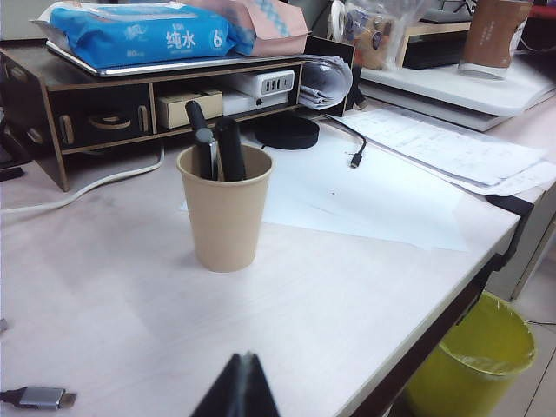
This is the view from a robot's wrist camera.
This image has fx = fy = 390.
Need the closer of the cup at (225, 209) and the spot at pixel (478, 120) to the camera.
The cup at (225, 209)
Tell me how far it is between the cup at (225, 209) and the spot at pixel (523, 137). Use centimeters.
63.0 cm
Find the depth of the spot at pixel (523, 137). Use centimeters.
70.0 cm
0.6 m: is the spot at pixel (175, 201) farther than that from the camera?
No
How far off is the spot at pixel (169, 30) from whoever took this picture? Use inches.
17.1 in
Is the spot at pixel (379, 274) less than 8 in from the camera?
No
